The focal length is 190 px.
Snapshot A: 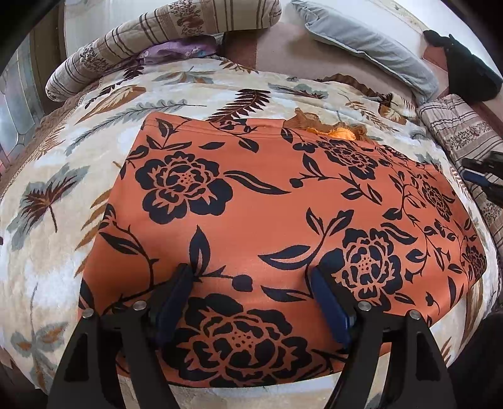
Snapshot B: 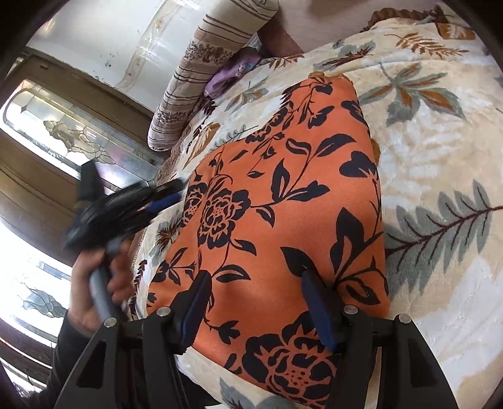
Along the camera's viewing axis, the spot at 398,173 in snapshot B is 0.129 meters out.
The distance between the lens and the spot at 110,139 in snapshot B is 0.771 meters.
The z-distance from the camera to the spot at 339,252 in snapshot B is 0.105 meters.
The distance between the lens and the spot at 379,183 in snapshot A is 0.171 meters.
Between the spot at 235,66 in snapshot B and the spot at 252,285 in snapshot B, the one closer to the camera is the spot at 252,285 in snapshot B.
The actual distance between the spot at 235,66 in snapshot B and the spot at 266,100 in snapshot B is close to 0.182 meters.
